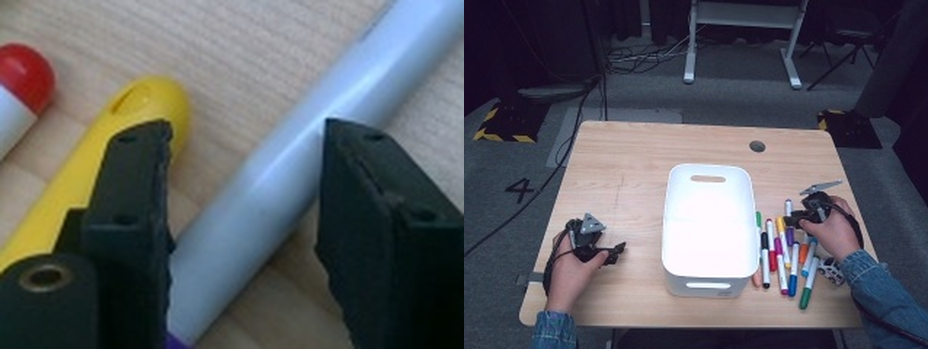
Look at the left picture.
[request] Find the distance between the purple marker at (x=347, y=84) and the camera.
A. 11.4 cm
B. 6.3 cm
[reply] A
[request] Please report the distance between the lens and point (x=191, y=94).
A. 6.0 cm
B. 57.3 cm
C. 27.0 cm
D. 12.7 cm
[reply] D
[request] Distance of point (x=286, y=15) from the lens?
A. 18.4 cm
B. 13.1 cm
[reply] B
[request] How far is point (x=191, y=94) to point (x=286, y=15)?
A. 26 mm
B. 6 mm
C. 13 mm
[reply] A
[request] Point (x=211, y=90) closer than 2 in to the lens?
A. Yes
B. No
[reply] B
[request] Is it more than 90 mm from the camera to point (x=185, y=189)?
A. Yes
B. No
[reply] A
